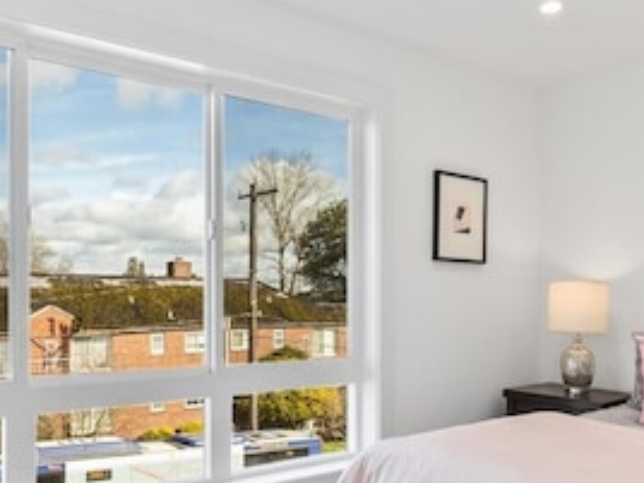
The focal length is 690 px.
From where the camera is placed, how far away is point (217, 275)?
3.22m

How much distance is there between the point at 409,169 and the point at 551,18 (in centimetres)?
102

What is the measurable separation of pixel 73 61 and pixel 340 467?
89.3 inches

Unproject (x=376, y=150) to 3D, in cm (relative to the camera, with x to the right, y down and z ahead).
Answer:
(29, -47, 372)

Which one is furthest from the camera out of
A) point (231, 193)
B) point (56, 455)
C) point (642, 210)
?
point (642, 210)

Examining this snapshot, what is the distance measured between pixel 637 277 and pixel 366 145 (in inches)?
68.3

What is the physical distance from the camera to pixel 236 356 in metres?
3.29

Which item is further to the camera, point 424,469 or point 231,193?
point 231,193

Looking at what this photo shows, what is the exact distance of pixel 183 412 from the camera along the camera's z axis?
3.11m

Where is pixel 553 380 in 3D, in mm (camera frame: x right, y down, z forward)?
(1474, 895, 4327)

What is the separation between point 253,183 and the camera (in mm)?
3402

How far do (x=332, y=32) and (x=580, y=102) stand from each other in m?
1.73

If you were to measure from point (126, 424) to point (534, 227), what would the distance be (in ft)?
9.31

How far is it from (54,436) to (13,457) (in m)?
0.18

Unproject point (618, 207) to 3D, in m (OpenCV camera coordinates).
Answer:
(1.74, -0.18, 4.08)

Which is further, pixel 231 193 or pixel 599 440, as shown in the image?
pixel 231 193

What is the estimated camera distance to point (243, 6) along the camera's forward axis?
327 centimetres

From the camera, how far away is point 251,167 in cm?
340

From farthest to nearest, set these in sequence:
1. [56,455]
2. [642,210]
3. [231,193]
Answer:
1. [642,210]
2. [231,193]
3. [56,455]

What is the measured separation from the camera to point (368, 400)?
143 inches

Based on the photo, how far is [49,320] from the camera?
2.78m

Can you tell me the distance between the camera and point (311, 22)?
350cm

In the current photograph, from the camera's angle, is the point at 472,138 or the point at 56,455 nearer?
the point at 56,455
